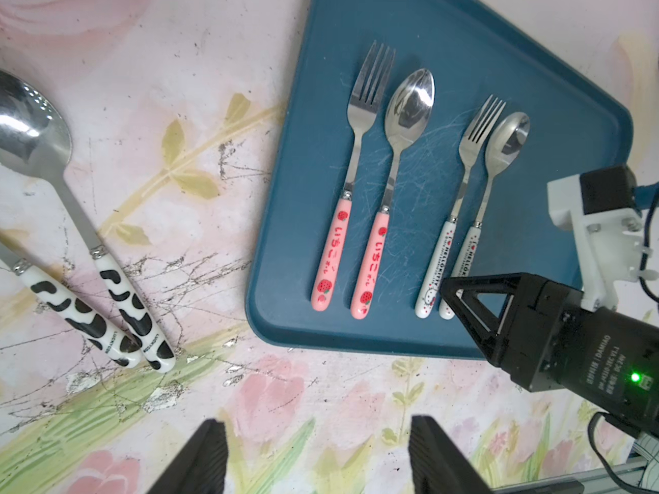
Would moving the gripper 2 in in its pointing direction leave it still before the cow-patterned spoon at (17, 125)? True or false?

true

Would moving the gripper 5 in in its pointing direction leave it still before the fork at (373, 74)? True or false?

true

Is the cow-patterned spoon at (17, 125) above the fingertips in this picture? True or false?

True.

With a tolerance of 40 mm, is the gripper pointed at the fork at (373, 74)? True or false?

false

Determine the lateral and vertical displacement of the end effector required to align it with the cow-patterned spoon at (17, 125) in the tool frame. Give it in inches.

It's 5.8 in to the left and 2.4 in up in the gripper's frame.

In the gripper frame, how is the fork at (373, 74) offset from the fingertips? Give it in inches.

The hand-frame displacement from the fingertips to the fork at (373, 74) is 1.5 in to the right, 3.1 in up and 8.0 in forward.

